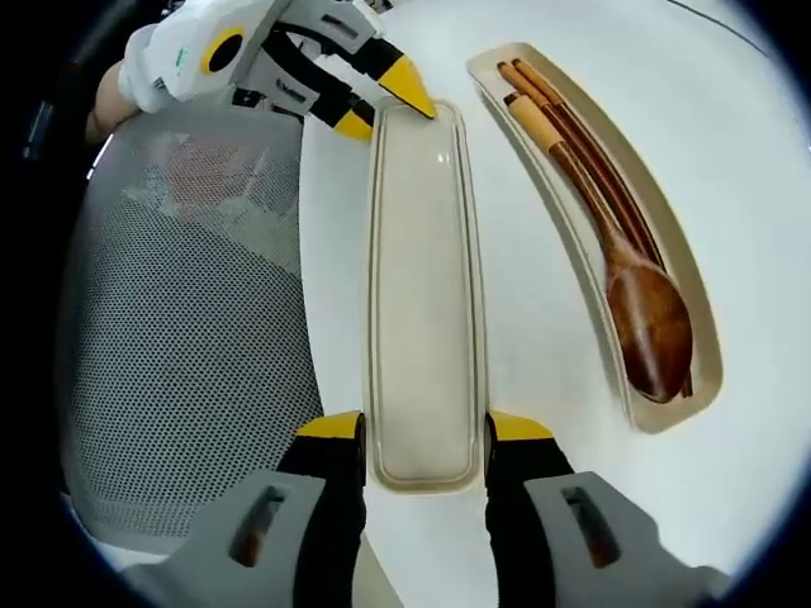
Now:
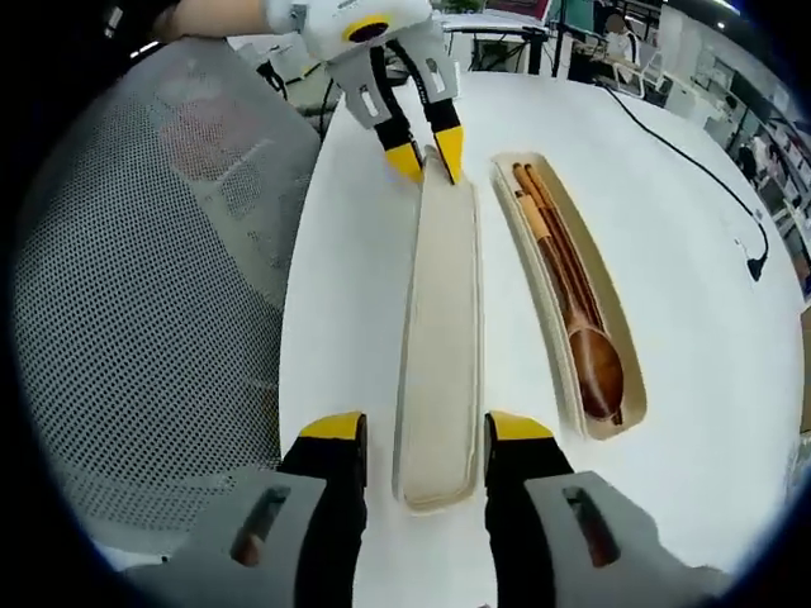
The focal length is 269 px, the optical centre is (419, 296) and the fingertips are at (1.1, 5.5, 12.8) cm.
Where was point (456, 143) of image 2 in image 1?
[407, 77]
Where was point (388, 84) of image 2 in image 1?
[307, 62]
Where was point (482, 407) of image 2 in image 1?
[485, 396]
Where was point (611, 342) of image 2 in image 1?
[673, 283]
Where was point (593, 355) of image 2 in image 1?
[646, 304]
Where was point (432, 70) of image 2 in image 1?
[336, 23]
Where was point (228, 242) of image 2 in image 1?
[267, 247]
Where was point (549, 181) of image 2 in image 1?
[546, 71]
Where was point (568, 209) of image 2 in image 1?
[580, 99]
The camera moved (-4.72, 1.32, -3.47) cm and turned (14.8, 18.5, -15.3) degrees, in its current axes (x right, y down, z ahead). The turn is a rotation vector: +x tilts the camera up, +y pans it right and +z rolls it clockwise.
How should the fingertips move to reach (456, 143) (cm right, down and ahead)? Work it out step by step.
In image 1: (407, 77)
Lens distortion: large, but it mostly cancels out here
Without the rotation = (407, 77) rotated by (-14.8, -18.5, 15.3) degrees = (370, 162)
Shift in x = 370 − 456 = -86 px
Pixels from centre = 370 − 419 = -49 px
Depth = (focal length × move right − pixels from centre × move ahead) ÷ shift = (269 × (-4.72) − (-49) × (-3.47)) ÷ (-86) = (-1269.68 − 170.03) ÷ (-86) = -1439.71 ÷ (-86) = 16.7 cm
Right of the camera ≈ 2.7 cm
Down from the camera ≈ -10.8 cm
From the fingertips = (right, down, depth) − fingertips = (2.7, -10.8, 16.7) − (1.1, 5.5, 12.8) = (1.6, -16.3, 3.9) cm
Between the fingers? no
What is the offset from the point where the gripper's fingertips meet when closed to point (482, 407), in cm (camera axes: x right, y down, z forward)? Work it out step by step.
In image 1: (485, 396)
Lens distortion: small
Without the rotation = (485, 396) rotated by (-14.8, -18.5, 15.3) degrees = (358, 488)
Shift in x = 358 − 482 = -124 px
Pixels from centre = 358 − 419 = -61 px
Depth = (focal length × move right − pixels from centre × move ahead) ÷ shift = (269 × (-4.72) − (-61) × (-3.47)) ÷ (-124) = (-1269.68 − 211.67) ÷ (-124) = -1481.35 ÷ (-124) = 11.9 cm
Right of the camera ≈ 3.1 cm
Down from the camera ≈ 5.4 cm
From the fingertips = (right, down, depth) − fingertips = (3.1, 5.4, 11.9) − (1.1, 5.5, 12.8) = (2.0, -0.1, -0.9) cm
Between the fingers? yes
